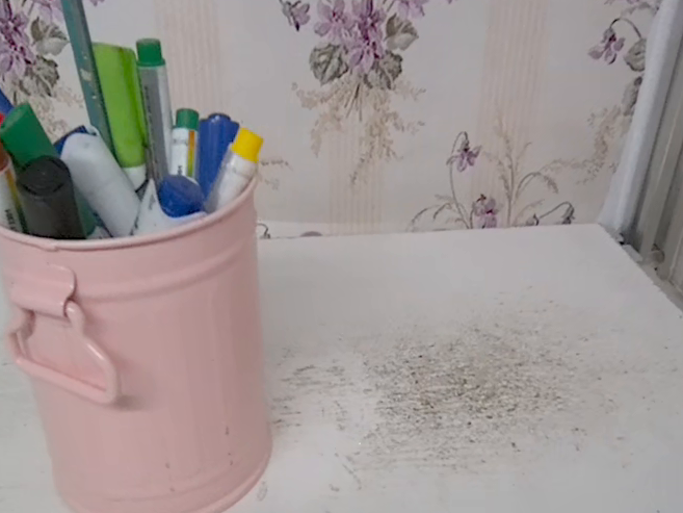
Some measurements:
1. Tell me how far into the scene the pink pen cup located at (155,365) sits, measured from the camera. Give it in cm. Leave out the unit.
23.0
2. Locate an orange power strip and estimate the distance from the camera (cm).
not in the image
